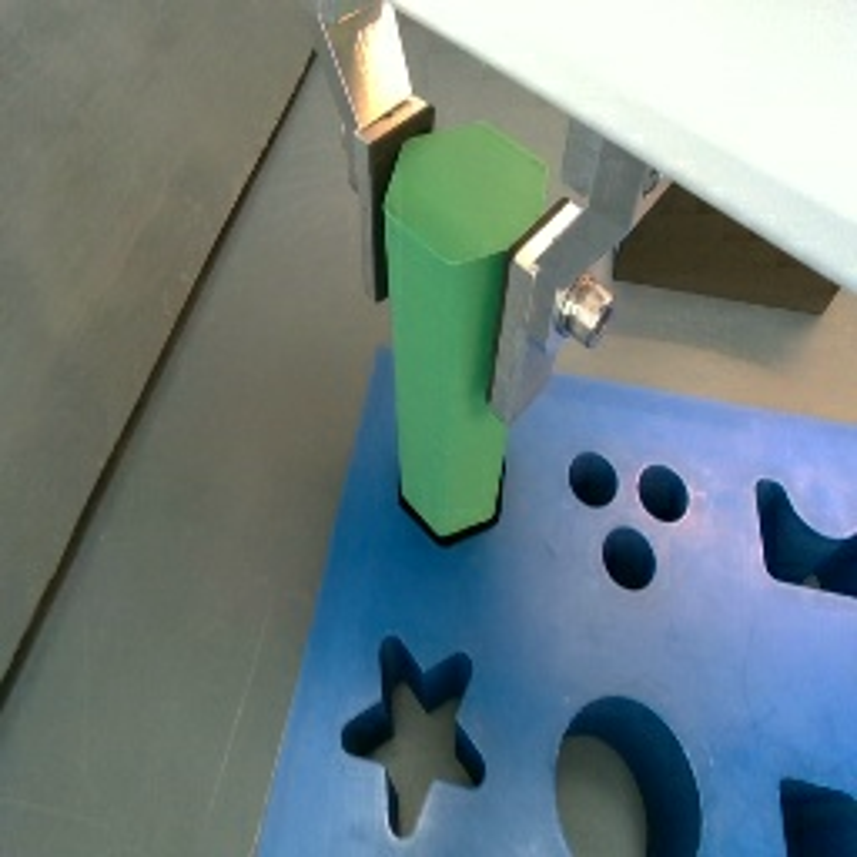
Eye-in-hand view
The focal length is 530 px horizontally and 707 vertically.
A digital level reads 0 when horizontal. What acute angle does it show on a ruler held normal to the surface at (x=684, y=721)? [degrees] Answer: 89 deg.
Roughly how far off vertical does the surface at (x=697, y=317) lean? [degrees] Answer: 90 deg.
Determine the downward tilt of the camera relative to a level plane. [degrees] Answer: 55 deg.
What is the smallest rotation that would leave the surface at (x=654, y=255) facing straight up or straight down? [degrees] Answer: 90 deg.
